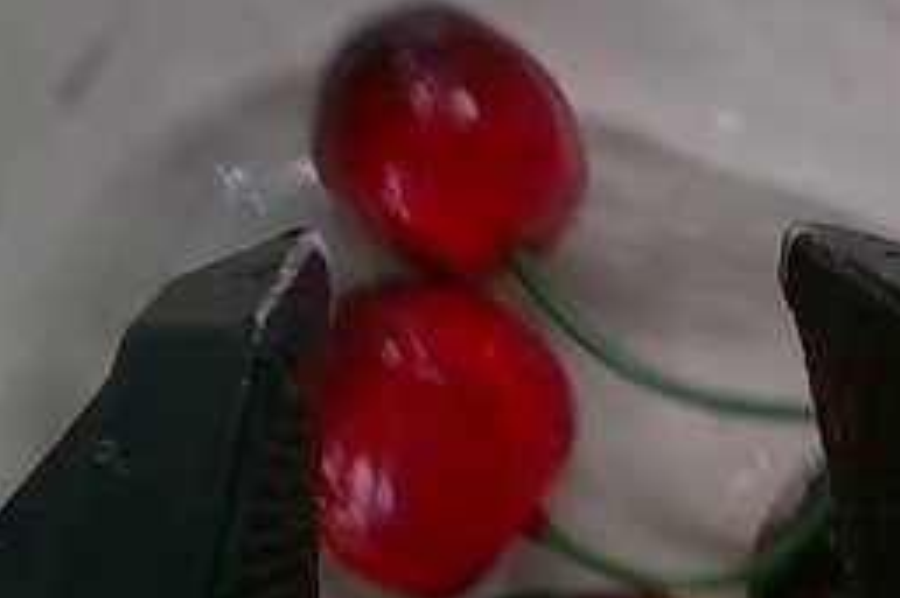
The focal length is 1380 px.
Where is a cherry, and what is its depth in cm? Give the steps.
Location: (450, 145)
Edges: (347, 41), (548, 241)
Apparent span = √((548 − 347)² + (241 − 41)²) = 284 px
Physical span ≈ 3.2 cm
Distance from the camera = focal length × physical span / apparent span = 1380 × 3.2 / 284 = 15.5 cm
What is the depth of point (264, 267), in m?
0.090
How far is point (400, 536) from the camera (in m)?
0.144
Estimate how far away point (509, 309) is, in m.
0.159
